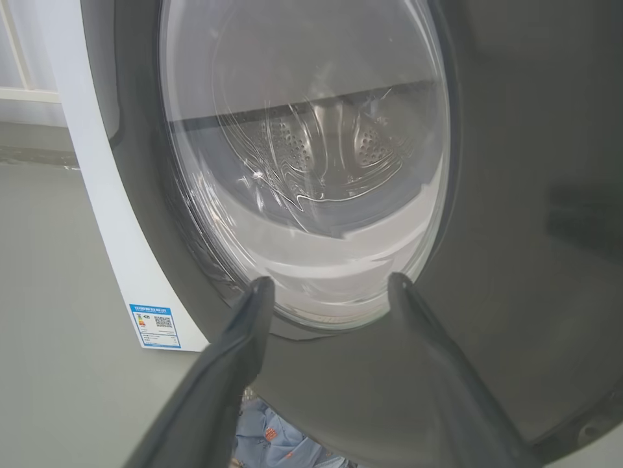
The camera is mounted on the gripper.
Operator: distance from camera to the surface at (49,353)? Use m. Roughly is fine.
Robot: Approximately 0.60 m.
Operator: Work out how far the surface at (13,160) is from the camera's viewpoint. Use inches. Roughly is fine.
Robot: Approximately 46 in.
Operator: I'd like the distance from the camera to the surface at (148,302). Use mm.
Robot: Approximately 534 mm.
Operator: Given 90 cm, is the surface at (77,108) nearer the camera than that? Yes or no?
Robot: Yes.
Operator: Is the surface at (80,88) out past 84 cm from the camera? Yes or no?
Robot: No.
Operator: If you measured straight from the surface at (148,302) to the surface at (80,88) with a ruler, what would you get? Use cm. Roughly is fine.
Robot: Approximately 32 cm.
